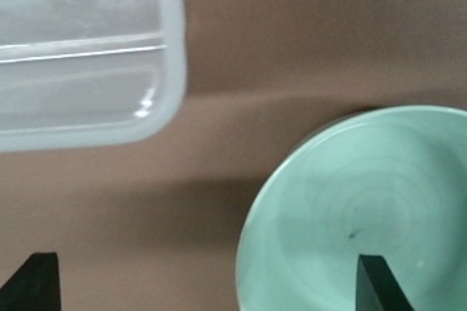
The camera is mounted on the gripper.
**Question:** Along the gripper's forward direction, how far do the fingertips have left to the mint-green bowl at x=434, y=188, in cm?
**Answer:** 5.7cm

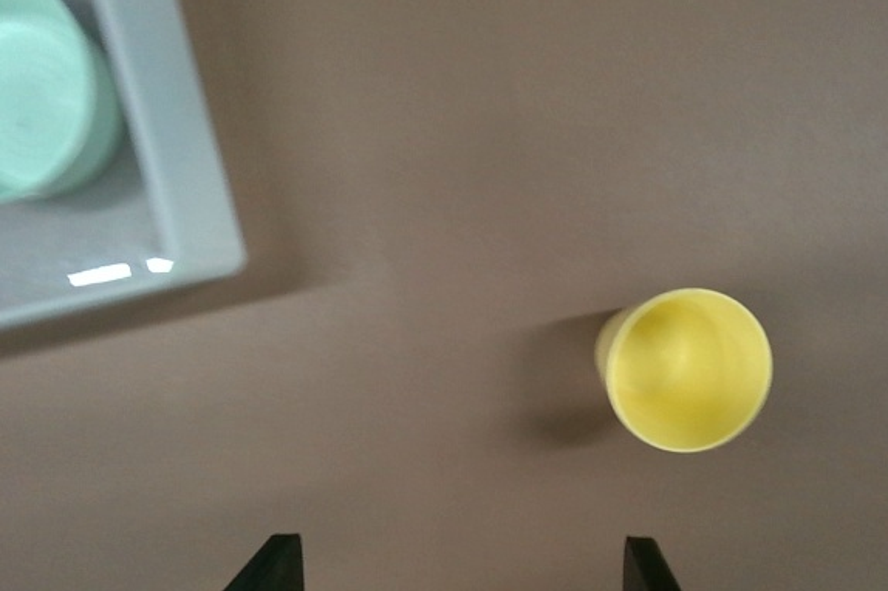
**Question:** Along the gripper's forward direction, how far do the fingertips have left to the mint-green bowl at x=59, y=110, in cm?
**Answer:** 18.5cm

